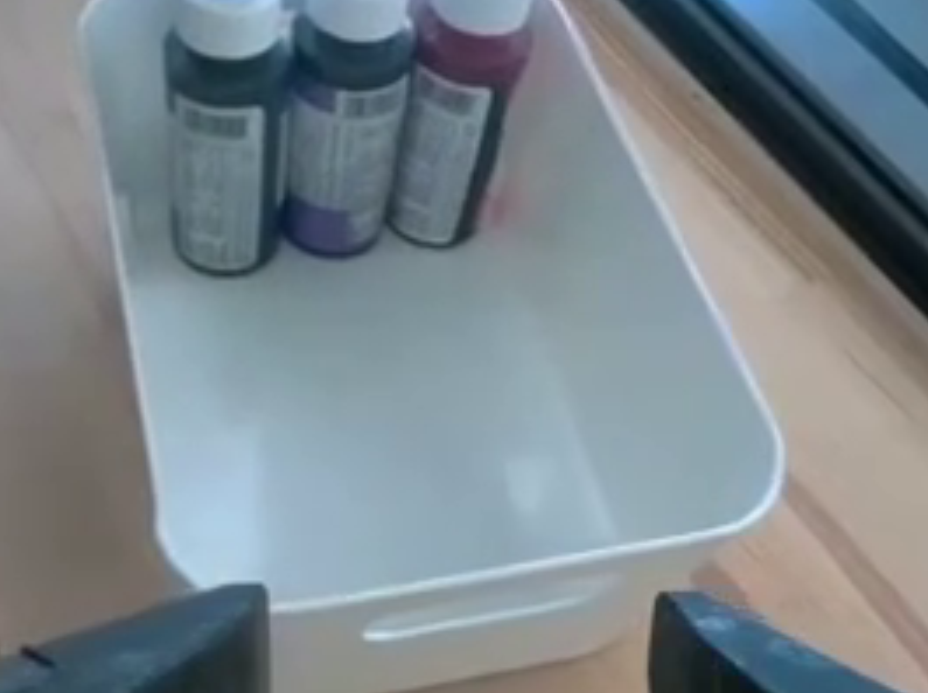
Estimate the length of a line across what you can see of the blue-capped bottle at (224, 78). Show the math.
Actual size ≈ 3.3 cm
Edge pixels: (166, 78), (288, 78)
Size in the image = 288 - 166 = 122 px
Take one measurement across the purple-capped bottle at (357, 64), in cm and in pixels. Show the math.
Actual size ≈ 3.1 cm
Edge pixels: (296, 60), (408, 68)
Size in the image = sqrt((408 - 296)^2 + (68 - 60)^2) = 112 px
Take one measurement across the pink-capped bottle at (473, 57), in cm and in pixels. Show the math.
Actual size ≈ 3.2 cm
Edge pixels: (416, 49), (527, 66)
Size in the image = sqrt((527 - 416)^2 + (66 - 49)^2) = 112 px
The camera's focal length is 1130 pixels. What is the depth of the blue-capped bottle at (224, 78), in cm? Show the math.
Depth = focal length * actual size / size in the image = 1130 * 3.3 / 122 = 30.6 cm
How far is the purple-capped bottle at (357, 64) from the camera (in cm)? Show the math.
Depth = focal length * actual size / size in the image = 1130 * 3.1 / 112 = 31.3 cm
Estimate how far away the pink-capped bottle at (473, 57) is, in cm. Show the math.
Depth = focal length * actual size / size in the image = 1130 * 3.2 / 112 = 32.3 cm
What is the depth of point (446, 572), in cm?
31.3
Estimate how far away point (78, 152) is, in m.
0.388
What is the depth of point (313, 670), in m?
0.259
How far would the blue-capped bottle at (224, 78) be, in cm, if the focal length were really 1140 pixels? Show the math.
Depth = focal length * actual size / size in the image = 1140 * 3.3 / 122 = 30.8 cm
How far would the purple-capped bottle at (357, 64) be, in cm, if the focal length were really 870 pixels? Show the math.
Depth = focal length * actual size / size in the image = 870 * 3.1 / 112 = 24.1 cm
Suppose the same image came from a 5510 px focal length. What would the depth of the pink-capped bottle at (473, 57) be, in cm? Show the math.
Depth = focal length * actual size / size in the image = 5510 * 3.2 / 112 = 157.4 cm
